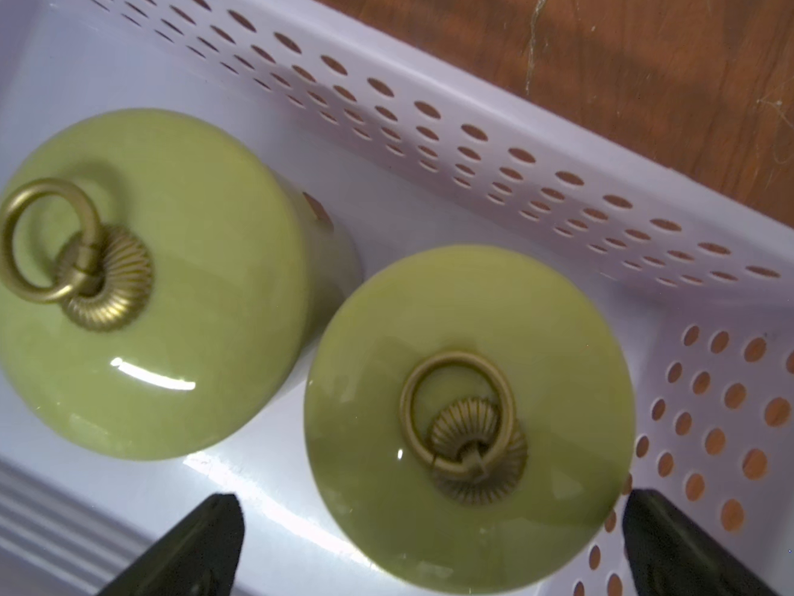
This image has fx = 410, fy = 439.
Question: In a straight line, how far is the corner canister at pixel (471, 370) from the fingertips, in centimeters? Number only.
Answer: 4

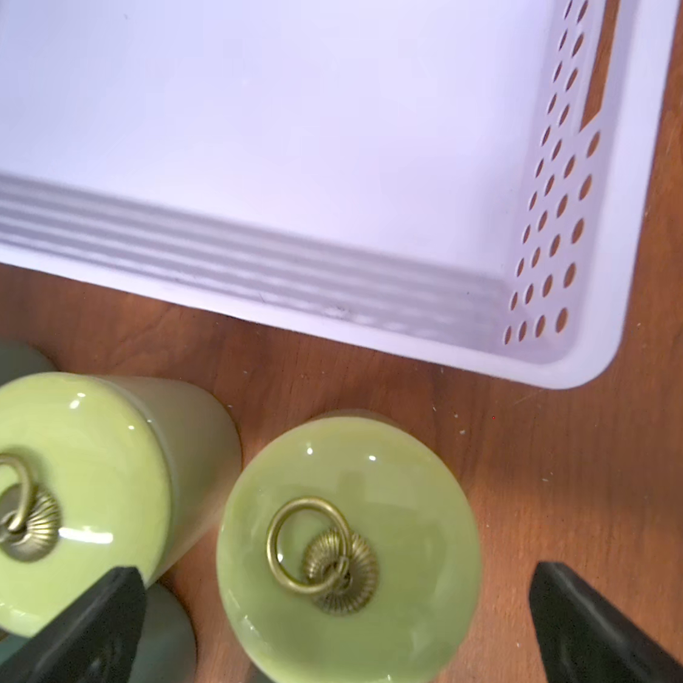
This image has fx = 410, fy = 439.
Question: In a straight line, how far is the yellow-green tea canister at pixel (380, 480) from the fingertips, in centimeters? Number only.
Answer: 3

